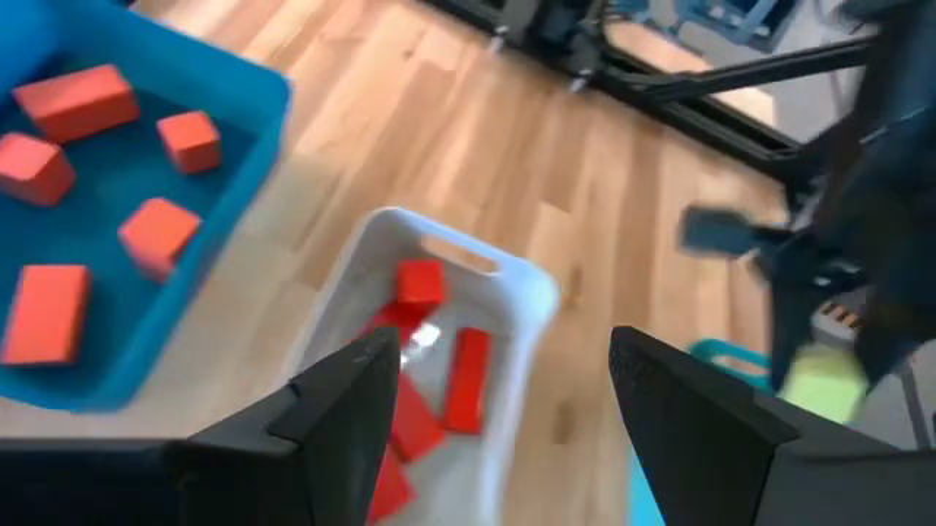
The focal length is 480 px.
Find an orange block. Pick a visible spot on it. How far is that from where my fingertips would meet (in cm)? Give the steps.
Where the fingertips would meet: pixel (515, 350), depth ≈ 11.0 cm
Orange block: pixel (37, 173), depth ≈ 29.2 cm
Ahead = object depth − fingertip depth = 29.2 − 11.0 = 18.2 cm
Right of the fingertips ≈ -28.1 cm
Down from the fingertips ≈ -7.8 cm
Total distance = √(ahead² + right² + down²) = √(18.2² + (-28.1)² + (-7.8)²) = 34.4 cm
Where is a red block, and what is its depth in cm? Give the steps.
Position in the image: (462, 418)
Edges: (461, 431), (474, 329)
Apparent span = √((474 − 461)² + (431 − 329)²) = 103 px
True span ≈ 7.3 cm
Distance = focal length × true span / apparent span = 480 × 7.3 / 103 = 34.0 cm
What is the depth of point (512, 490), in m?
0.33
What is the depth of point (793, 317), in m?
0.26
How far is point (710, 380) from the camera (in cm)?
7.6
